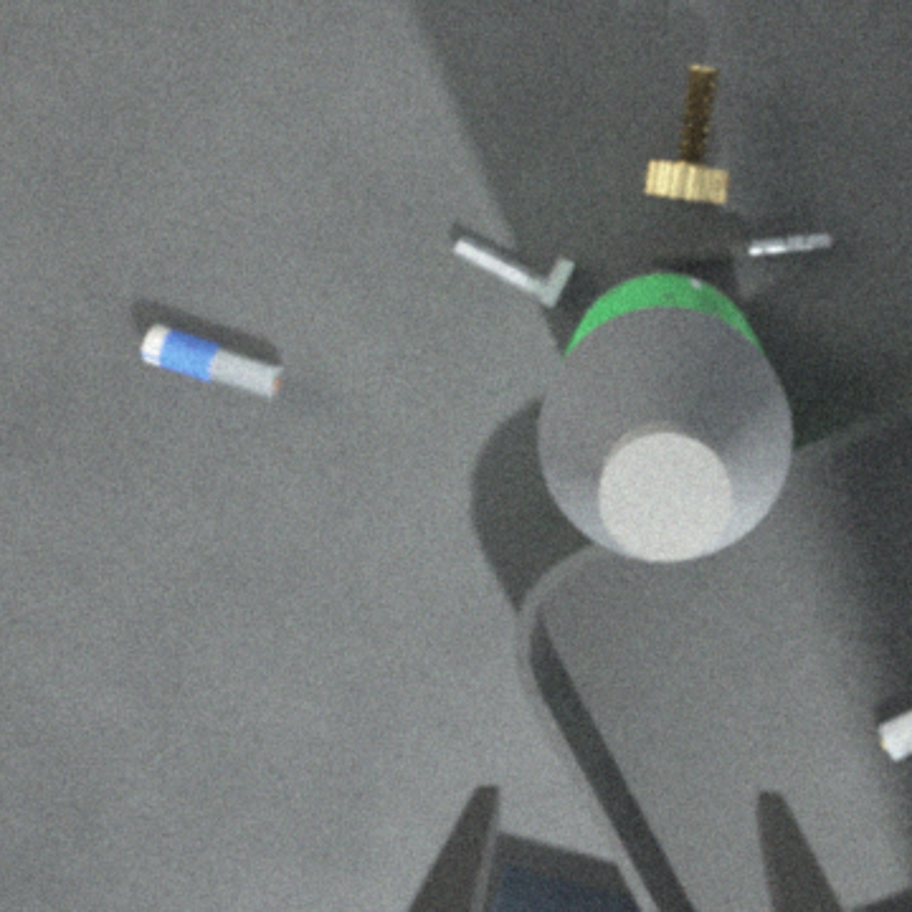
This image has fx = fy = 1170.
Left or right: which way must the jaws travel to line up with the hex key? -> Left
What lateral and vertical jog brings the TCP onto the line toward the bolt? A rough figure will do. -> Right 2 cm; up 8 cm
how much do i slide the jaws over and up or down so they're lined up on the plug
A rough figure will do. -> Right 4 cm; up 5 cm
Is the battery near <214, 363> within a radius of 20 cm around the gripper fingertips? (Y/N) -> N
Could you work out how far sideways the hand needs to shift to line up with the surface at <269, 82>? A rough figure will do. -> Left 13 cm
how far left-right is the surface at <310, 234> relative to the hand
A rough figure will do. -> Left 12 cm
